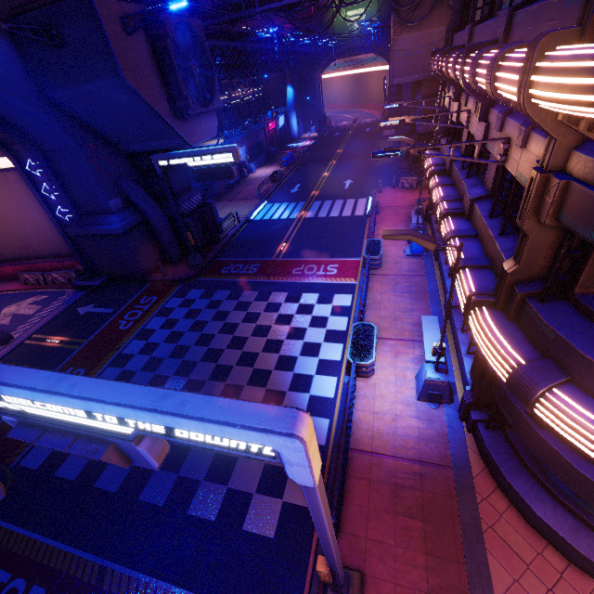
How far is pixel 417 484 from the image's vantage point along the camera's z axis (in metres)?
8.38

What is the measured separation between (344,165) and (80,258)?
29678mm

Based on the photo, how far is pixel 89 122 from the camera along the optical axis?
53.4 feet

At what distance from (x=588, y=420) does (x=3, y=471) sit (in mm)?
17064

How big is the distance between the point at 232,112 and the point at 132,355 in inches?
1844

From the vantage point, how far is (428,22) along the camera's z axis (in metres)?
23.7

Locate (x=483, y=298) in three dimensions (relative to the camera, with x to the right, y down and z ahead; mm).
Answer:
(4305, 32, 6871)

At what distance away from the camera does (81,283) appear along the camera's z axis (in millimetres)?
20906

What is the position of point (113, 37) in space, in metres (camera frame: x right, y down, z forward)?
(-7.72, -10.93, 12.52)

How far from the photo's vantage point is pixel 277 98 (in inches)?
2217

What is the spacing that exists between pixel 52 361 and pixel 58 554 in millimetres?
9816

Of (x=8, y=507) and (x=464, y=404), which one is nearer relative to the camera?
(x=464, y=404)

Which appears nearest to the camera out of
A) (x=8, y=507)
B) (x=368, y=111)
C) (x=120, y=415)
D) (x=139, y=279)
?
(x=120, y=415)

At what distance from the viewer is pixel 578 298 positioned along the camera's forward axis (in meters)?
5.35

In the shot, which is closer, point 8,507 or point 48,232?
point 8,507

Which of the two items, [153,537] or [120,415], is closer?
[120,415]

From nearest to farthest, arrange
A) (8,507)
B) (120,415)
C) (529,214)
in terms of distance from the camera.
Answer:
(120,415) < (529,214) < (8,507)

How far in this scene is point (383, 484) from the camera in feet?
27.9

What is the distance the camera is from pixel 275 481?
9180mm

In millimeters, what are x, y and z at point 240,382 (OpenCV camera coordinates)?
(-2346, 3586, 12406)

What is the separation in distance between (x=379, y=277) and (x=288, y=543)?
40.9 feet

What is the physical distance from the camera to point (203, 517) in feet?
28.5

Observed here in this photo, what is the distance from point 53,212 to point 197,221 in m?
8.96
